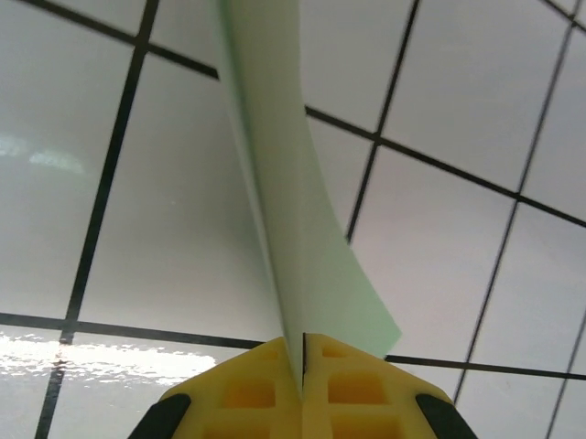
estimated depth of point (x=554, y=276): 22.5 centimeters.
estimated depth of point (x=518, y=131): 19.4 centimeters.
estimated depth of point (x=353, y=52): 15.1 centimeters.
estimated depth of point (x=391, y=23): 15.5 centimeters.
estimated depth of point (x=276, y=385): 6.8 centimeters.
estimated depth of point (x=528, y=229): 20.9 centimeters.
